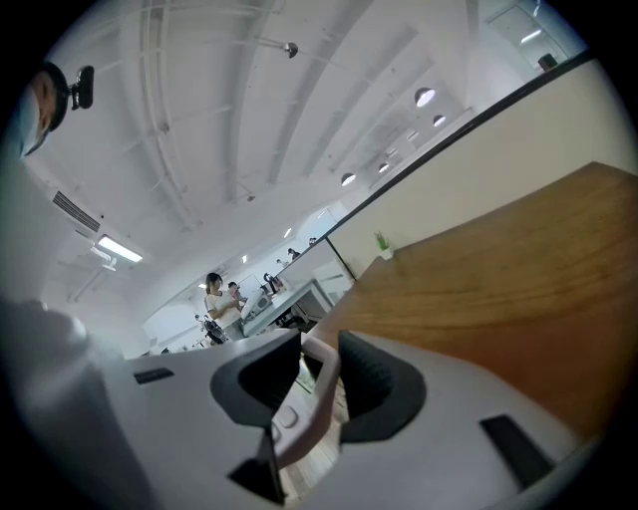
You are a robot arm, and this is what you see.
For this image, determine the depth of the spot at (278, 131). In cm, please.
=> Somewhere near 273.8 cm.
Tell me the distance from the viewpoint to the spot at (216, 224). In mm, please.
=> 3800 mm from the camera.
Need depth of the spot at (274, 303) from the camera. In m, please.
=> Maybe 1.617 m.
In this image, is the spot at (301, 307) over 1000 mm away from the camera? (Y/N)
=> Y
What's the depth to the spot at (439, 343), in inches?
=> 7.1 in from the camera.
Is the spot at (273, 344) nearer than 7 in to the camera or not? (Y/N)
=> Y
